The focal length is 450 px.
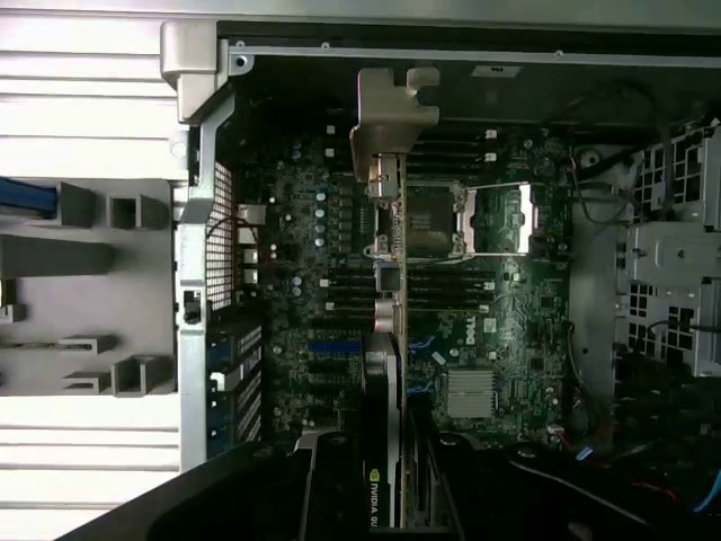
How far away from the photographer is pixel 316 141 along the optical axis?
407mm

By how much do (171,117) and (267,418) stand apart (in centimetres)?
30.2

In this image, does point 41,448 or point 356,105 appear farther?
point 41,448

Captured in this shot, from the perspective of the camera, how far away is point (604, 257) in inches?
16.93

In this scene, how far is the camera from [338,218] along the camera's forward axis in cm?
41.0

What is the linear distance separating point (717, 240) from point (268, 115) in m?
0.376

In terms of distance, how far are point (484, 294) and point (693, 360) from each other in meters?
0.169

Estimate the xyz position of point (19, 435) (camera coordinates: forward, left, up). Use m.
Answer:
(0.435, 0.337, -0.158)

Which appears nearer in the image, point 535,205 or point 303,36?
point 303,36

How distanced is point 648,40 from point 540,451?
0.281m

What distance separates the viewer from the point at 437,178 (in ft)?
1.345

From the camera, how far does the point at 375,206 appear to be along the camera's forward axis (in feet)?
1.332

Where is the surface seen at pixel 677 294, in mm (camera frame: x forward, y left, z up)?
(365, -265, -16)

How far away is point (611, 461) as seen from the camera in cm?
37.3

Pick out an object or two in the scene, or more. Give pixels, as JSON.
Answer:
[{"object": "gpu", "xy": [385, 293]}]

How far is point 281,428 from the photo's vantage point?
1.374ft

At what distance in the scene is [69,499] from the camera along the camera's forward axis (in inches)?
17.17

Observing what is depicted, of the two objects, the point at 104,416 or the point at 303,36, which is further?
the point at 104,416
